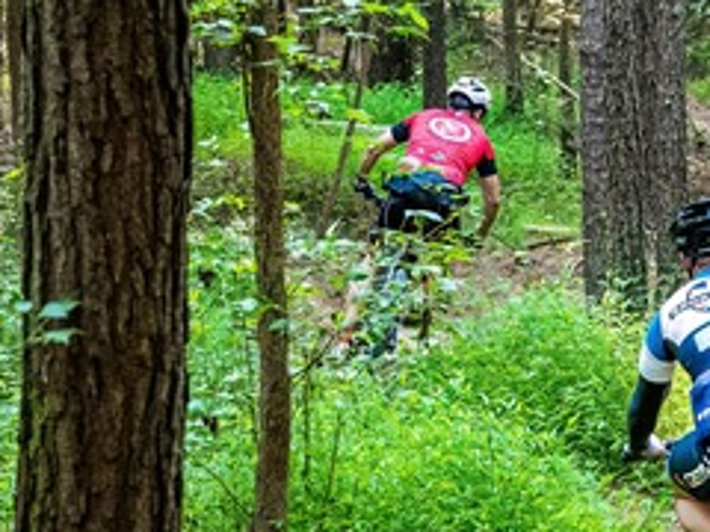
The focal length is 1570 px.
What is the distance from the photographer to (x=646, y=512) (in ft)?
25.9

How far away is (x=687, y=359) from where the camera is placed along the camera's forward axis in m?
6.46

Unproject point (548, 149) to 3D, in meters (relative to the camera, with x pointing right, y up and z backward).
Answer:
(3.04, 1.83, -24.51)

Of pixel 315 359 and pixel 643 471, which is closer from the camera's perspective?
pixel 315 359

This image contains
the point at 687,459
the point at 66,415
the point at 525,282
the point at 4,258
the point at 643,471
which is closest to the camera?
the point at 66,415

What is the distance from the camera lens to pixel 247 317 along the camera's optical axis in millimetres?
6318

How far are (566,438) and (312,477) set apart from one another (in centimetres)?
316

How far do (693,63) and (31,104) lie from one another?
95.9 feet

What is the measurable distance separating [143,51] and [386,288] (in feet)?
13.0

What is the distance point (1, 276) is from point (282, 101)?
3593mm

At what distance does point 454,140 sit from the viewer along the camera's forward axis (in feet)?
36.3

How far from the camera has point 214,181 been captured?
1756cm

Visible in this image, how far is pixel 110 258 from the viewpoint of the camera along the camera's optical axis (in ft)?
11.9

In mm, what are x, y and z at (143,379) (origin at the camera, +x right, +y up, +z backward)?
(-488, -263, -3643)

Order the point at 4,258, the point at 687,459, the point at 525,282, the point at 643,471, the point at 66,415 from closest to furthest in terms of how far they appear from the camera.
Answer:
the point at 66,415 → the point at 687,459 → the point at 643,471 → the point at 4,258 → the point at 525,282

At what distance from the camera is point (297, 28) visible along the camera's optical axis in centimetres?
657

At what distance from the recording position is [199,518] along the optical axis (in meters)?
6.56

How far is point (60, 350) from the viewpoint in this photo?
11.7ft

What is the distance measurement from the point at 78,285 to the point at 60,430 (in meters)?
0.34

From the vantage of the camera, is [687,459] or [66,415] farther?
[687,459]

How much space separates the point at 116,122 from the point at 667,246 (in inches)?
416

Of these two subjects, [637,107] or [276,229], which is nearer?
[276,229]

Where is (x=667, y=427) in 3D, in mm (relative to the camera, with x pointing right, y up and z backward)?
(2064, -1066, -10329)
